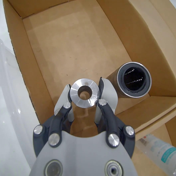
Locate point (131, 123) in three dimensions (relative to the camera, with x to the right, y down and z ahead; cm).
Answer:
(6.7, 5.4, 12.2)

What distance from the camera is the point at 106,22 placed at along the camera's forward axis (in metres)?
0.188

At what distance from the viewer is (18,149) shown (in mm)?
157

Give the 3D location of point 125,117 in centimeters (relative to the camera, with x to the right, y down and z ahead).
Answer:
(6.8, 5.4, 14.7)

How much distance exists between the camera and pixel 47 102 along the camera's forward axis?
140 millimetres

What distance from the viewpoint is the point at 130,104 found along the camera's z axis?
176mm

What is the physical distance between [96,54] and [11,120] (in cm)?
23.4

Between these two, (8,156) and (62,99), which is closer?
(62,99)

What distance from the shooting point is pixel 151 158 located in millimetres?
125

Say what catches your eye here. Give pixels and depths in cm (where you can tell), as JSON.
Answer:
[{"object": "silver metal ring", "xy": [76, 96]}, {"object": "dark linear bearing", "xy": [133, 81], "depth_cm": 13.1}]

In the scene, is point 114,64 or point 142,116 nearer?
point 142,116

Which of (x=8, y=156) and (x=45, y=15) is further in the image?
(x=45, y=15)

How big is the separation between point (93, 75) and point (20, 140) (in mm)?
208

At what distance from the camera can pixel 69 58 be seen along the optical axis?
0.175 meters

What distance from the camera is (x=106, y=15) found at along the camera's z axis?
0.613 ft

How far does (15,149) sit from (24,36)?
243mm

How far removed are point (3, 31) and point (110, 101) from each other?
0.301 m

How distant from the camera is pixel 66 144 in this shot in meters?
0.056
